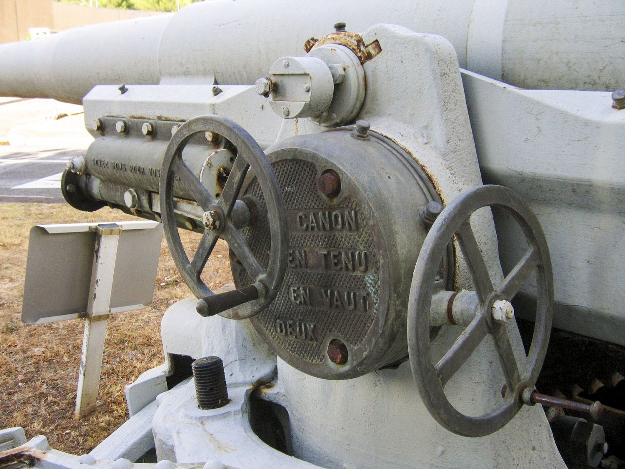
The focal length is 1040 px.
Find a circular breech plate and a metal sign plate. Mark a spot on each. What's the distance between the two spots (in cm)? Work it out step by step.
Circular breech plate: pixel (322, 272), depth ≈ 168.4 cm
Metal sign plate: pixel (76, 266), depth ≈ 307.7 cm
Difference in the image plane ≈ 71.6 cm
Depth difference = 307.7 - 168.4 = 139.3 cm
Distance = √(difference in the image plane² + depth difference²) = √(71.6² + 139.3²) = 156.6 cm
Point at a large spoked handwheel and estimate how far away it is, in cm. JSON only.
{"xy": [478, 311], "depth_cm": 154.0}
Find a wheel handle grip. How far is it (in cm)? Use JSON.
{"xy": [226, 300], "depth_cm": 161.5}
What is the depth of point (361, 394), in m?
1.853
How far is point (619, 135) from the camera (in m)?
1.539
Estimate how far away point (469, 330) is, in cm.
152.0
